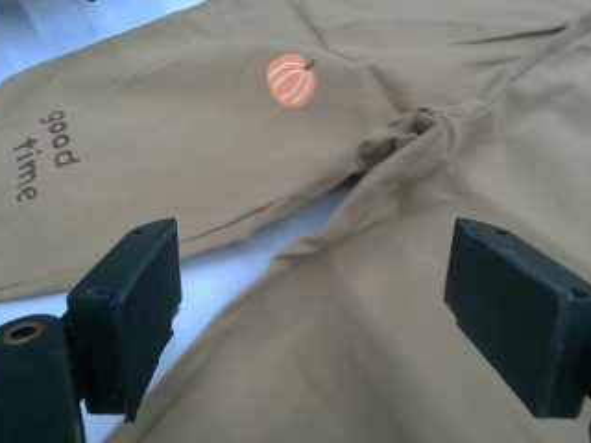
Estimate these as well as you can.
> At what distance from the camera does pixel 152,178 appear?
Approx. 186 mm.
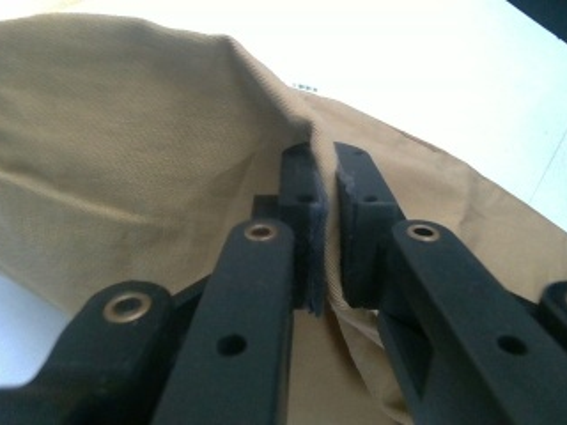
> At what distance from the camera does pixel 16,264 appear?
Approx. 145 mm.
